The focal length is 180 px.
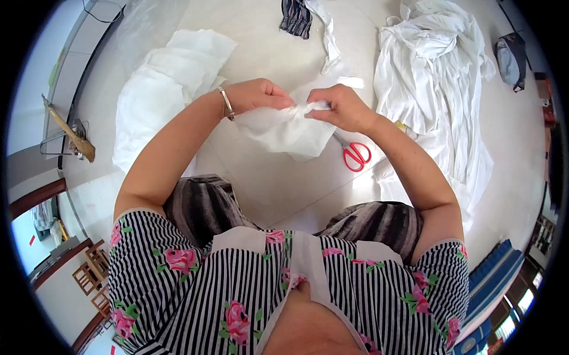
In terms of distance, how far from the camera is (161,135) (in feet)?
0.797

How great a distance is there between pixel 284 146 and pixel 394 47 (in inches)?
22.94

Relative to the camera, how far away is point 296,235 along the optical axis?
0.277 metres

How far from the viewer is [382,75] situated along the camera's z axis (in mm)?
513

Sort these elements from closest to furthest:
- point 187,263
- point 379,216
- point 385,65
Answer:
point 187,263 → point 379,216 → point 385,65

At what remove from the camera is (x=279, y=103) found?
281 millimetres

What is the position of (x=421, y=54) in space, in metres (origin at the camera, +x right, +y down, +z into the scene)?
(0.495, -0.413, 0.418)

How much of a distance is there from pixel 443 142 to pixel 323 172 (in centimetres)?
53.2

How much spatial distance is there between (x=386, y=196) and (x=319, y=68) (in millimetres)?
515

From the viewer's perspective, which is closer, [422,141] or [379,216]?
[379,216]

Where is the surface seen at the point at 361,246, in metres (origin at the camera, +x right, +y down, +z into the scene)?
(0.110, 0.112, 0.227)

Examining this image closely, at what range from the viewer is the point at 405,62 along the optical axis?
1.541ft

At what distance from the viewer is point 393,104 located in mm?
520

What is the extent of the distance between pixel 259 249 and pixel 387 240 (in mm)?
196

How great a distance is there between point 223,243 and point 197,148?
0.164m

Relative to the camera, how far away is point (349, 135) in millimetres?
593

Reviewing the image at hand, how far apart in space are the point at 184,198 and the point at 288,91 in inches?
18.44

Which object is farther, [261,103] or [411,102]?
[411,102]

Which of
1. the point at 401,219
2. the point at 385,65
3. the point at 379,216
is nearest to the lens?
the point at 401,219

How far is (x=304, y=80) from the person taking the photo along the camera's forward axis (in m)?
0.562

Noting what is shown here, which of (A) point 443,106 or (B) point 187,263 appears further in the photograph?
(A) point 443,106

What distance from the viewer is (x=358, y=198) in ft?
2.090

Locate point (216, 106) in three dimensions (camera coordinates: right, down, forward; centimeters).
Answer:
(-10.9, -9.8, 26.6)
